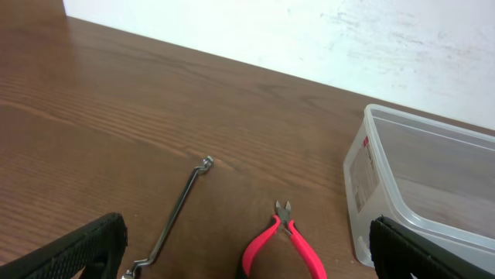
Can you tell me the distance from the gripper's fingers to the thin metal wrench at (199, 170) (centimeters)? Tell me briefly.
About 22.7 cm straight-line.

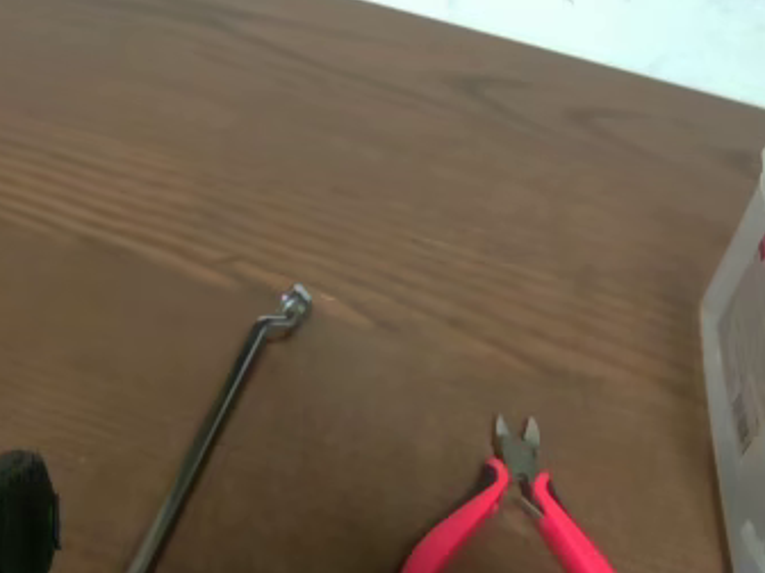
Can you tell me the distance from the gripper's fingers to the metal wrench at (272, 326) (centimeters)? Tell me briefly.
About 22.7 cm straight-line.

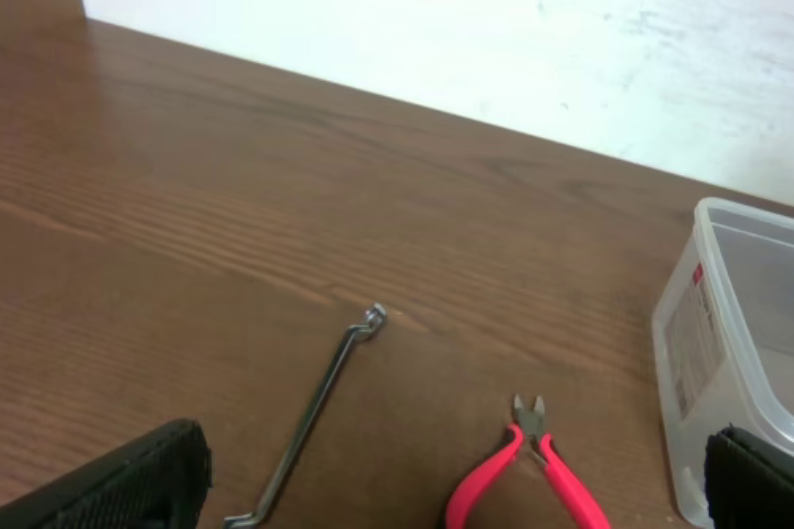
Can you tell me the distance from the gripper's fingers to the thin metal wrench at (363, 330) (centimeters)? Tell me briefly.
About 22.8 cm straight-line.

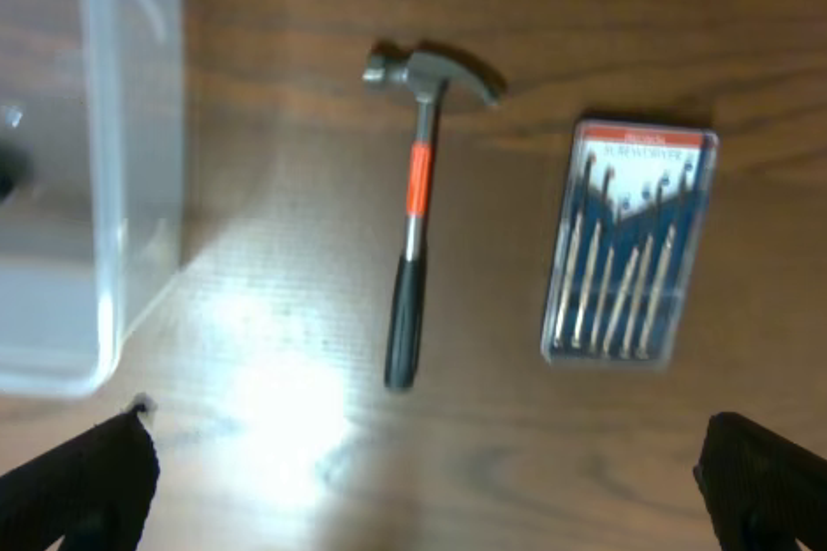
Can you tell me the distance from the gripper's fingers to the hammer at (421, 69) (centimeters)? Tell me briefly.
About 22.1 cm straight-line.

